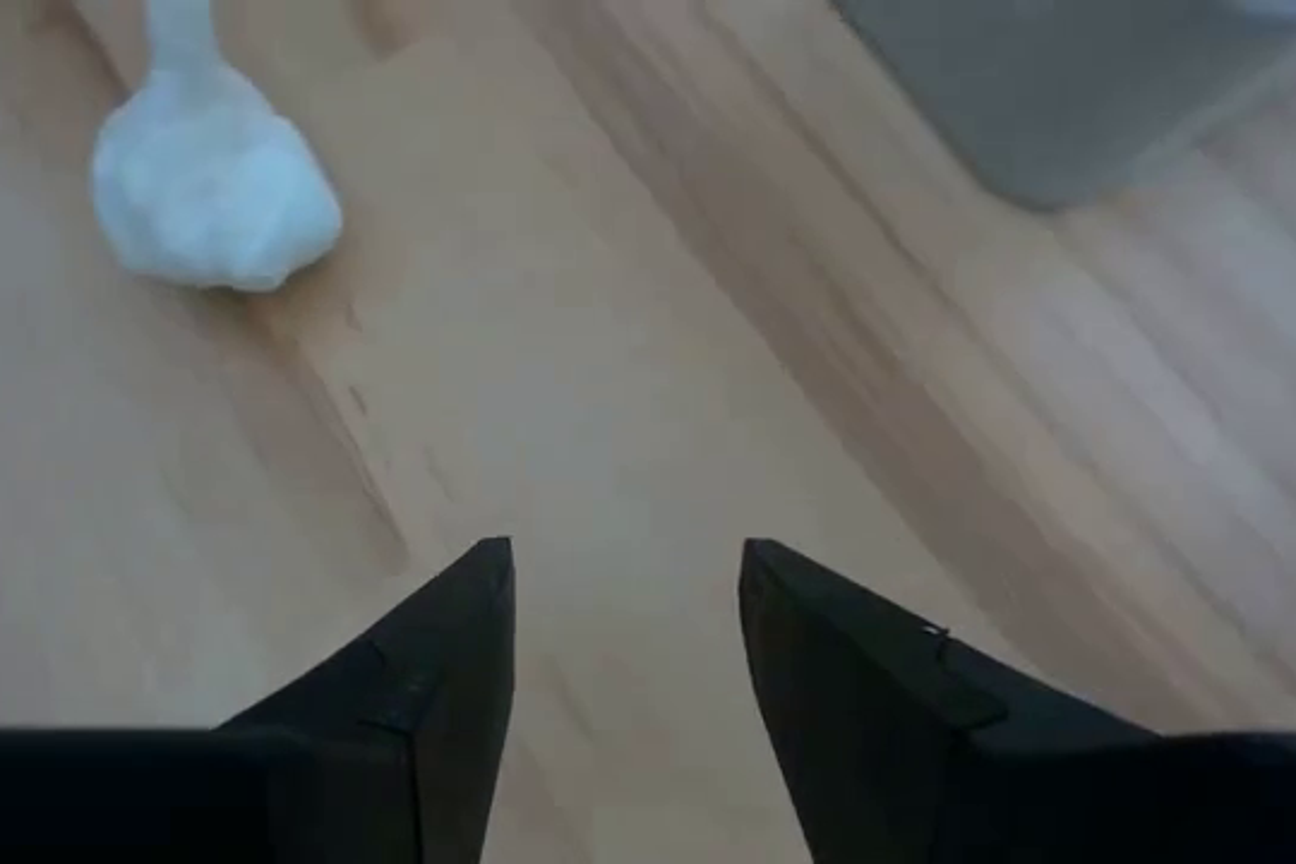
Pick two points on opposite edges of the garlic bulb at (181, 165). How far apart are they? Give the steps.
Actual span ≈ 5.1 cm
Endpoints: (99, 222), (269, 105)
Span in pixels = sqrt((269 - 99)^2 + (222 - 105)^2) = 206 px
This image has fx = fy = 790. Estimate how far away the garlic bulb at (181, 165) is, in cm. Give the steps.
Depth = focal length * actual span / span in pixels = 790 * 5.1 / 206 = 19.6 cm
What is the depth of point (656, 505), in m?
0.20
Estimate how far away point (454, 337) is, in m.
0.22
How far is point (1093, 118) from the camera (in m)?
0.19
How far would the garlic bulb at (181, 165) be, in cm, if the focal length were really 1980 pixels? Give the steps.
Depth = focal length * actual span / span in pixels = 1980 * 5.1 / 206 = 49.0 cm
